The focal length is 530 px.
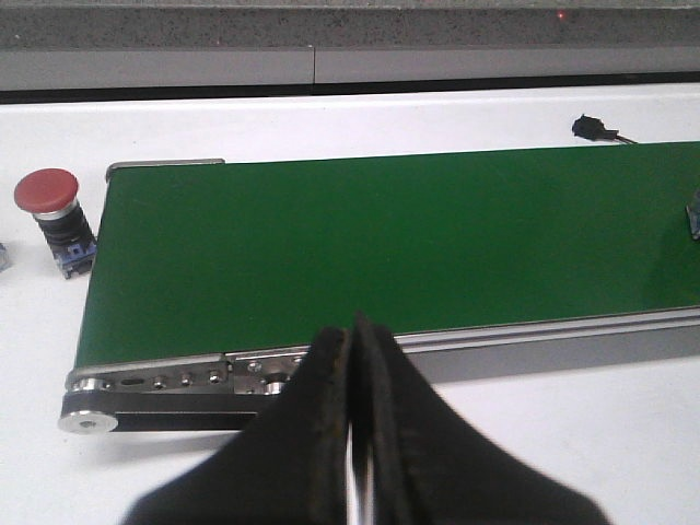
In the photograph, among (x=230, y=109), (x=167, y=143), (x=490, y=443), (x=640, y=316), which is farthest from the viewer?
(x=230, y=109)

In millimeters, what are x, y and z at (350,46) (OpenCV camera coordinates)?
(0, -184, 516)

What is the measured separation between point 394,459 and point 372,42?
1.625ft

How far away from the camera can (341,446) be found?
0.076m

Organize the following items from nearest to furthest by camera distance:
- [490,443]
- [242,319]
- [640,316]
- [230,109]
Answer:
[490,443]
[242,319]
[640,316]
[230,109]

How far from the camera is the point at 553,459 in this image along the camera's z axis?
1.100ft

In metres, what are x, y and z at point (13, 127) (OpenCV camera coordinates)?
(-0.305, -0.100, 0.489)

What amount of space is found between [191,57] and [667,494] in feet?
1.650

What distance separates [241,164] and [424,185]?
0.133 meters

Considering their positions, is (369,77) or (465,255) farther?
(369,77)

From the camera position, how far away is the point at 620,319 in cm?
32.8

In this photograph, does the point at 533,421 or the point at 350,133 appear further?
the point at 350,133

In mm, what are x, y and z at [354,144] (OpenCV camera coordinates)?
(4, -89, 512)

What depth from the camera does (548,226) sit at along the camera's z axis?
0.369 meters

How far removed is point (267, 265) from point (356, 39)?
0.275m

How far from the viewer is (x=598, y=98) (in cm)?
58.8

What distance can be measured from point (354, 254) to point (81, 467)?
203 millimetres

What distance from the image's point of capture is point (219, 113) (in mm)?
525

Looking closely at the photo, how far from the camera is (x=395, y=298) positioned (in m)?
0.323

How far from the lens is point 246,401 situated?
0.971 feet

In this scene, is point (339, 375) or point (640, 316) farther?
point (640, 316)

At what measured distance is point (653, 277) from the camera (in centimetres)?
34.6

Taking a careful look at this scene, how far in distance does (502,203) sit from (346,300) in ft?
0.457
